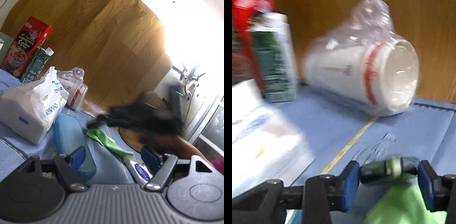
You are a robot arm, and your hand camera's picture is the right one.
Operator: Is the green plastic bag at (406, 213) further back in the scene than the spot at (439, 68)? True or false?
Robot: False
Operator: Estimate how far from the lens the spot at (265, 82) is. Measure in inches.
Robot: 12.5 inches
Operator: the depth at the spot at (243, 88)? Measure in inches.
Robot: 7.8 inches
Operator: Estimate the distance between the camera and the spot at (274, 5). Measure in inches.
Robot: 15.5 inches
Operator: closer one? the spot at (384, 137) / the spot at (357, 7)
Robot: The spot at (384, 137)
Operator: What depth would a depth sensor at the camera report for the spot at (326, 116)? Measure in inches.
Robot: 11.3 inches
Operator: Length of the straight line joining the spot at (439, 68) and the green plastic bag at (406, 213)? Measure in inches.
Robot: 8.4 inches
